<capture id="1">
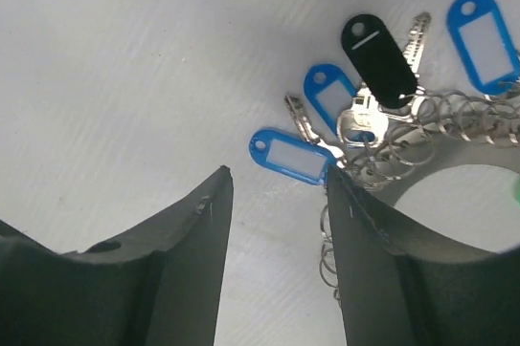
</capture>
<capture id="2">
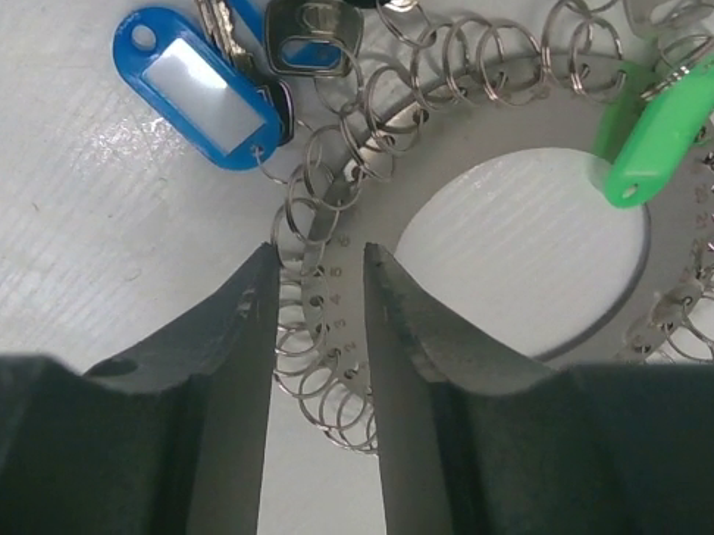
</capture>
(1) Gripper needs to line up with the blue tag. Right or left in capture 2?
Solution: left
